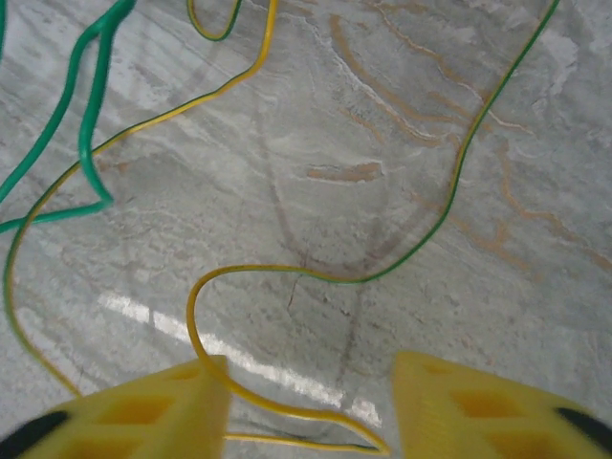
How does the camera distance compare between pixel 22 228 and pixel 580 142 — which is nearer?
pixel 580 142

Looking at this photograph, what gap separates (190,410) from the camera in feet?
0.220

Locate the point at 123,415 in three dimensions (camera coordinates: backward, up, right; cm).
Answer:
(-7.1, -3.6, -3.5)

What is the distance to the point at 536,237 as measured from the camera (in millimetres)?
115

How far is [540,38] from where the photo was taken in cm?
11.2

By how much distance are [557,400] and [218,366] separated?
68mm

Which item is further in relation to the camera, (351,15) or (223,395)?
(351,15)

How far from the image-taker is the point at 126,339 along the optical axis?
13.3cm

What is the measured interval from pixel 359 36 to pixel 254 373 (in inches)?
4.59

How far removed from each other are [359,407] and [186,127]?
111mm

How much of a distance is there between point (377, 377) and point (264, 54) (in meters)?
0.113

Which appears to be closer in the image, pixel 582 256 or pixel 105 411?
pixel 105 411

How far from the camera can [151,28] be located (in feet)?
0.412

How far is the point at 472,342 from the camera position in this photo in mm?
119

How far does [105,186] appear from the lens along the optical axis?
0.131m

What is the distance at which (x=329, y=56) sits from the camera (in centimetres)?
11.9

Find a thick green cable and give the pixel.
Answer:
(91,124)

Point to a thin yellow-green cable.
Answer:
(287,268)

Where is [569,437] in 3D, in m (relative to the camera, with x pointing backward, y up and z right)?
(-0.056, -0.031, 0.039)
